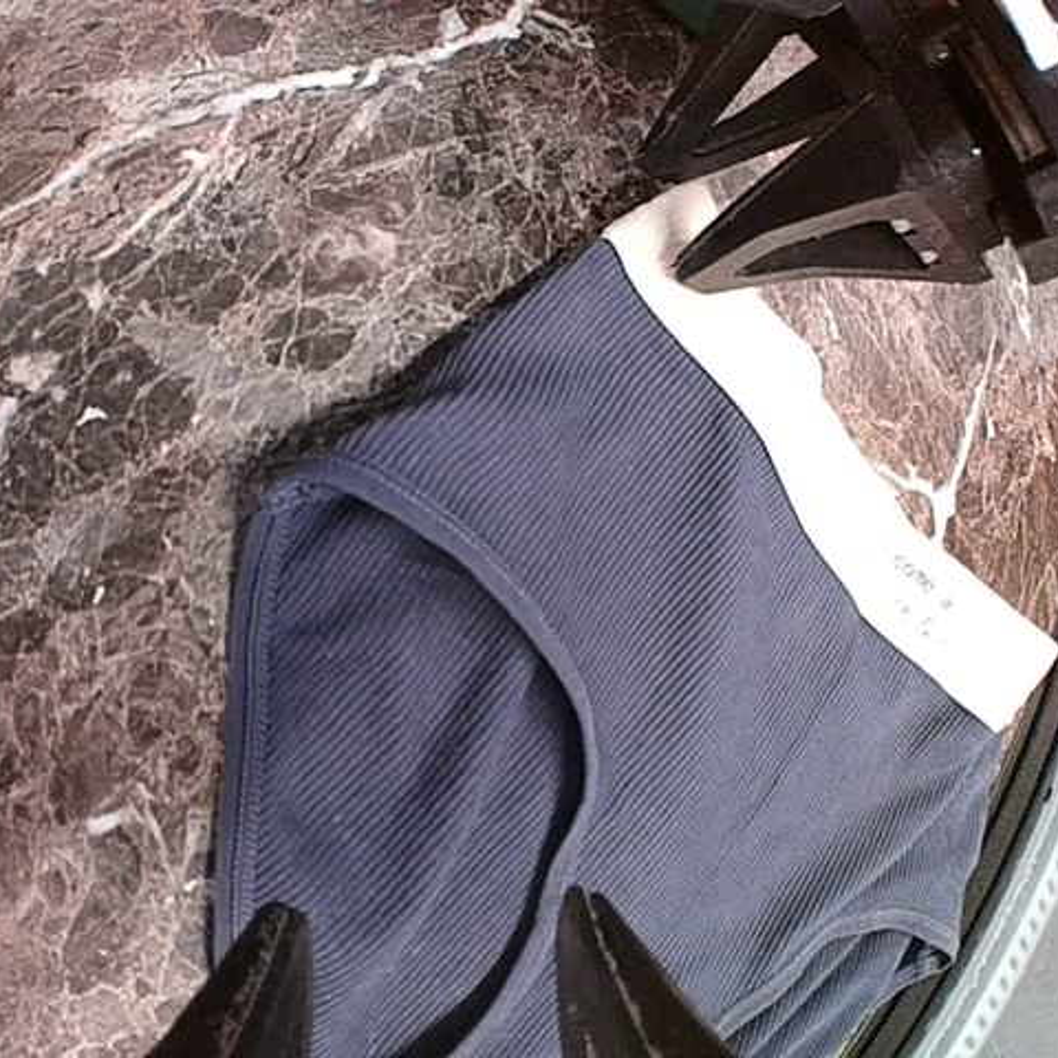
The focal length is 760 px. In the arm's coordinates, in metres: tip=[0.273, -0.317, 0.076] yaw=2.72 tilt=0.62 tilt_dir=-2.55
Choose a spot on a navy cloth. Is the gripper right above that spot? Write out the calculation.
Navy cloth: at (552, 651)
Where the gripper would land: (338, 828)
Error right in the picture ~ 0.045 m
Error up in the picture ~ 0.034 m
Picture right, in the arm's axes = (cos(yaw), sin(yaw)) = (cos(2.72), sin(2.72)) = (-0.912, 0.409)
Picture up, in the arm's axes = (-sin(yaw), cos(yaw)) = (-0.409, -0.912)
Move = error right * picture right + error up * picture up = 0.045 * (-0.912, 0.409) + 0.034 * (-0.409, -0.912) = (-0.055, -0.013) m
Goal = tip + move = (0.273, -0.317) + (-0.055, -0.013) = (0.218, -0.330) m
Distance to move = sqrt((-0.055)**2 + (-0.013)**2) = 0.057 m
Lined up (within 0.02 m)? 0.057 >= 0.02, so no
